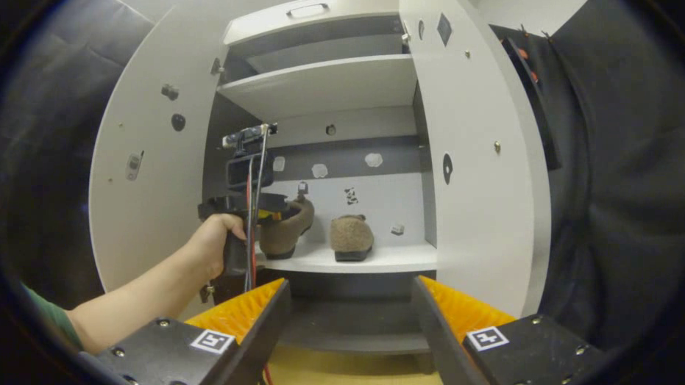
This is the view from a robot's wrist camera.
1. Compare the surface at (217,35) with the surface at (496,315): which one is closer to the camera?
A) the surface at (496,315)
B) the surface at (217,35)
A
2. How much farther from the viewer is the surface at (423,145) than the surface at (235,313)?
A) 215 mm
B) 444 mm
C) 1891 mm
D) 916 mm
B
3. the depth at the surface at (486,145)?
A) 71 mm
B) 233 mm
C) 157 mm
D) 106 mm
C
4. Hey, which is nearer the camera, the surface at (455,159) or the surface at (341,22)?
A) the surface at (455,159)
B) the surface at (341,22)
A
